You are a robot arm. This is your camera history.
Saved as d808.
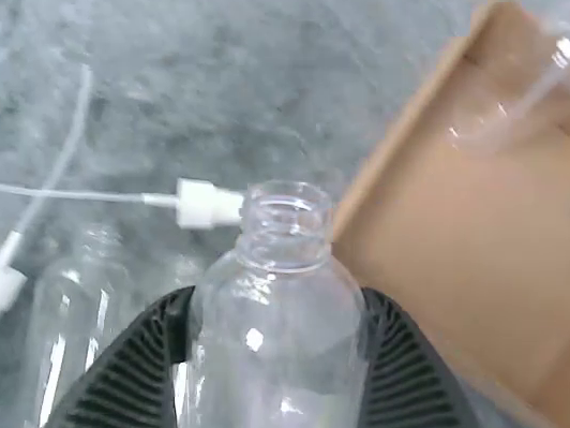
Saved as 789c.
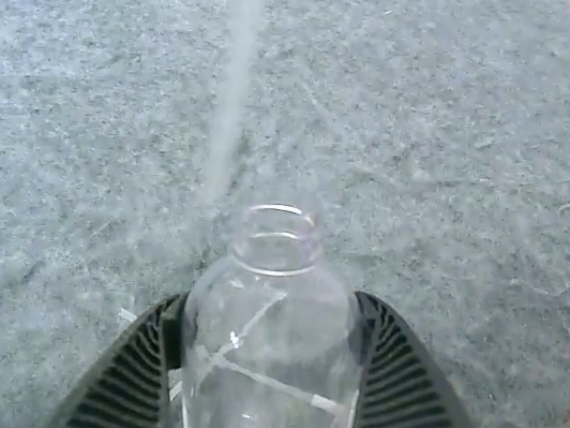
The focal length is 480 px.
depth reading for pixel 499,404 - 22 cm
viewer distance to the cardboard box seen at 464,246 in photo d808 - 27 cm
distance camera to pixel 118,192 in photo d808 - 26 cm
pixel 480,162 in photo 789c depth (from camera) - 29 cm
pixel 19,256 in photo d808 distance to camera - 25 cm
